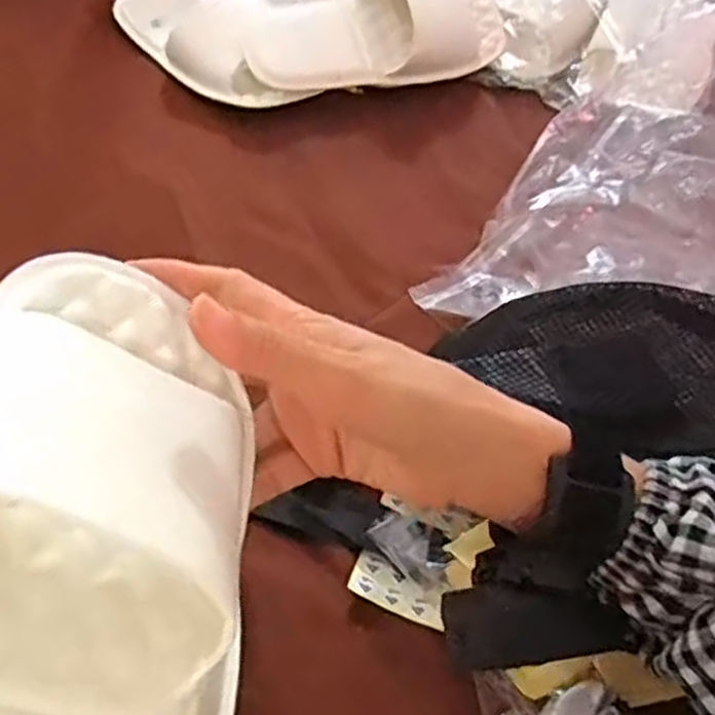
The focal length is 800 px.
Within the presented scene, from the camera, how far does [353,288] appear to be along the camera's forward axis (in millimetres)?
550

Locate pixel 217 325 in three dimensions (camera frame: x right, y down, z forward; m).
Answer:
(-0.046, -0.010, 0.265)

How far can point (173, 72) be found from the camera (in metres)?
0.697

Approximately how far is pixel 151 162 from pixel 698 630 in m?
0.520

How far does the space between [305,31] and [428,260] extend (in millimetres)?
240

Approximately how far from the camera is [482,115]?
672 millimetres

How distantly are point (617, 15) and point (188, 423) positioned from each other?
23.34 inches

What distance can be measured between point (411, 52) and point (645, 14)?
20.3cm

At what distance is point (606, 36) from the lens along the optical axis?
0.684 m

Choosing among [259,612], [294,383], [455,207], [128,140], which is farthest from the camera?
[128,140]

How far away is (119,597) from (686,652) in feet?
0.653

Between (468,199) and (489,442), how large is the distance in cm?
33.4

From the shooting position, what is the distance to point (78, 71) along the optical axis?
0.708 meters

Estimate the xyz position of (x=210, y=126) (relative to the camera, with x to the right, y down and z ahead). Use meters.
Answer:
(-0.118, -0.184, 0.656)

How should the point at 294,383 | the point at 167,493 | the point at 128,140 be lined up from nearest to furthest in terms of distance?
the point at 167,493 → the point at 294,383 → the point at 128,140

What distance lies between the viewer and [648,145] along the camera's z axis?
1.790 feet

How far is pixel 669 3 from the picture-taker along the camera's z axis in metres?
0.673

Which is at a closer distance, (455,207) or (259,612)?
(259,612)

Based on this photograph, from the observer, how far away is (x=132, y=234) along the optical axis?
1.946 ft

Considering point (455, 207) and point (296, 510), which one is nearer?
point (296, 510)

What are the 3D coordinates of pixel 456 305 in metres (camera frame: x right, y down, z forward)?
(0.060, -0.030, 0.478)

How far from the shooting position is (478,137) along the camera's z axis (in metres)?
0.649

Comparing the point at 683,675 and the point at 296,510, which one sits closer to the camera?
the point at 683,675
